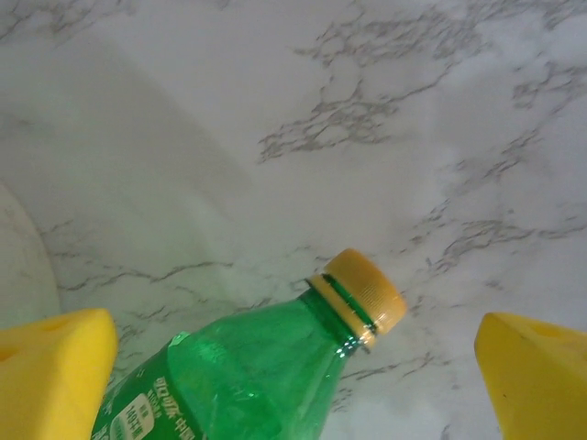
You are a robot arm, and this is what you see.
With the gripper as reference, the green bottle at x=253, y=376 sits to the left.
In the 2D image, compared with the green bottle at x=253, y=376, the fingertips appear higher.
